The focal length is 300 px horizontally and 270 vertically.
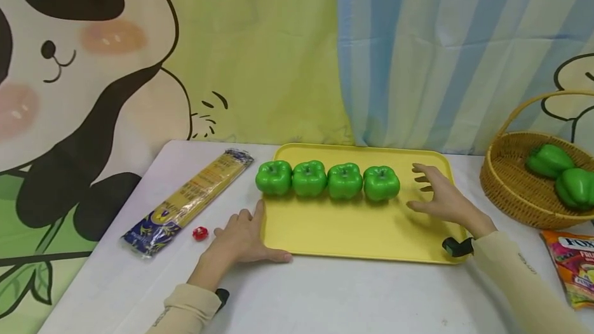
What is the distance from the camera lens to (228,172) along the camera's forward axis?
710 mm

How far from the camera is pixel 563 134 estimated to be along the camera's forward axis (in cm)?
62.9

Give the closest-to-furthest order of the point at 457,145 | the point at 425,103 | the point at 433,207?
the point at 433,207
the point at 425,103
the point at 457,145

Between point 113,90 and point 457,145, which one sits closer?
point 113,90

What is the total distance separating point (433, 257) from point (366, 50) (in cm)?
44.8

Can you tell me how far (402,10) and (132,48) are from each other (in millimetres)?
501

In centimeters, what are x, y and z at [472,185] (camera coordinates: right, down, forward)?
(40.2, 5.1, 64.3)

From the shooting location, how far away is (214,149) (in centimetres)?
83.8

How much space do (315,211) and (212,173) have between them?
0.25m

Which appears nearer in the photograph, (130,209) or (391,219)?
(391,219)

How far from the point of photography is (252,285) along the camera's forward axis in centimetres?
56.2

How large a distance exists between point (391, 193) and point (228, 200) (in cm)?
34.6

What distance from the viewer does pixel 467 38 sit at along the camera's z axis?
0.47 m

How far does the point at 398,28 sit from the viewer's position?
49.1cm

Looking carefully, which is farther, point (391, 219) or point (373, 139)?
point (373, 139)

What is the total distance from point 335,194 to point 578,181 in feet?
1.68

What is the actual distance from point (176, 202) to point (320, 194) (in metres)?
0.30

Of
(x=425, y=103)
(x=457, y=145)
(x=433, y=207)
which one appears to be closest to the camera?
(x=433, y=207)

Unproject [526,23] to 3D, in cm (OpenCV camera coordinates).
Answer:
(41.2, -28.7, 46.4)

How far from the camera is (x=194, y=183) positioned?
0.69 metres

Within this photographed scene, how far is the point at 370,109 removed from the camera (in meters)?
0.61

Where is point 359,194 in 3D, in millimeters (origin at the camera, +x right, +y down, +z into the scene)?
(137, 66, 642)

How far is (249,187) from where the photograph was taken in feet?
2.30
